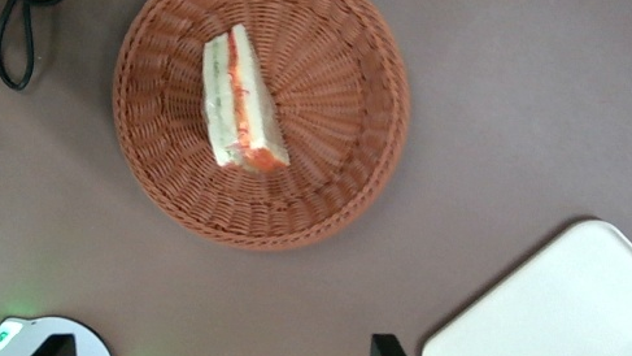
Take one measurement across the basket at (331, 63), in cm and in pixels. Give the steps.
True span ≈ 29.3 cm
Edge pixels: (113, 101), (408, 101)
Span in the image = 408 − 113 = 295 px
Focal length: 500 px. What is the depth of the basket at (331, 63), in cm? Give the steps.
Distance = focal length × true span / span in the image = 500 × 29.3 / 295 = 49.7 cm
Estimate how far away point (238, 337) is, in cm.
63.1
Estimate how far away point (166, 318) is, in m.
0.64
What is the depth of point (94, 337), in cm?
64.7
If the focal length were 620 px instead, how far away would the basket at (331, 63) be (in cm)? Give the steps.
Distance = focal length × true span / span in the image = 620 × 29.3 / 295 = 61.6 cm
